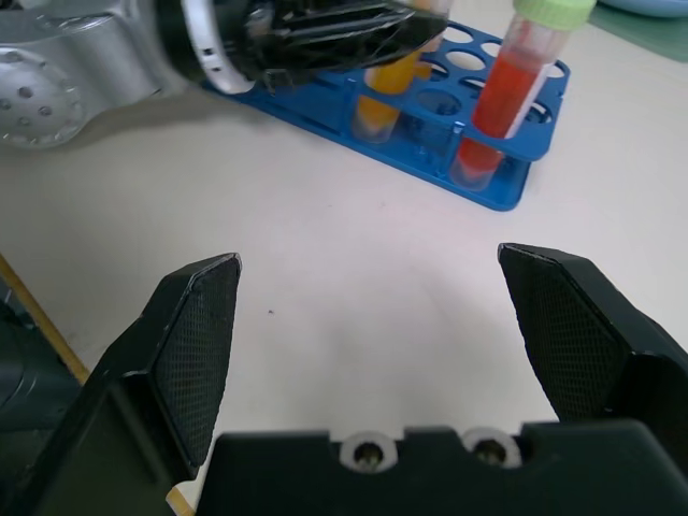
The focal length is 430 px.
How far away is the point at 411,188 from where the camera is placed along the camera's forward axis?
0.27 meters

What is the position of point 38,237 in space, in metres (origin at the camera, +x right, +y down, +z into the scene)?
(-0.151, -0.010, 0.213)

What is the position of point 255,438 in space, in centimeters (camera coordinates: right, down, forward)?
(-1.0, 2.2, 5.3)

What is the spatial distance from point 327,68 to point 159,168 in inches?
4.58

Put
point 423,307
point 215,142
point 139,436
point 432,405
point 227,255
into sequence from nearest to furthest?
point 139,436 < point 227,255 < point 432,405 < point 423,307 < point 215,142

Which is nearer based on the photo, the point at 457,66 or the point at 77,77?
the point at 77,77

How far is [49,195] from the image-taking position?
228 millimetres

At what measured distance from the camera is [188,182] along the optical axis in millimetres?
248

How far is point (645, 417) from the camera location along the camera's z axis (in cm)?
6.2

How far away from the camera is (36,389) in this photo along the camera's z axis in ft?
1.29

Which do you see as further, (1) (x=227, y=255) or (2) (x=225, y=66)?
(2) (x=225, y=66)

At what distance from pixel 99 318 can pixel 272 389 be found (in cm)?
8.5

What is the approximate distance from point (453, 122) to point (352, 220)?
8.2 centimetres

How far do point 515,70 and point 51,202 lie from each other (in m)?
0.25

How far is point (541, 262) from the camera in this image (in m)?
0.08

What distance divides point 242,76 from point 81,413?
0.659 feet

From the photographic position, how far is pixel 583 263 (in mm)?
78

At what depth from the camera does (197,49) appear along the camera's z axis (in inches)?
8.13

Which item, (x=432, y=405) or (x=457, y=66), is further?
(x=457, y=66)

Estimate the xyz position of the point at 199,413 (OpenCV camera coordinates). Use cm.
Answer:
(-2.4, 2.7, 7.5)

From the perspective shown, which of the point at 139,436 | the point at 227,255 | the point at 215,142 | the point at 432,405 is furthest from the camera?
the point at 215,142

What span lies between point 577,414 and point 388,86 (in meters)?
0.22

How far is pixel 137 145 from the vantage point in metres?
0.26
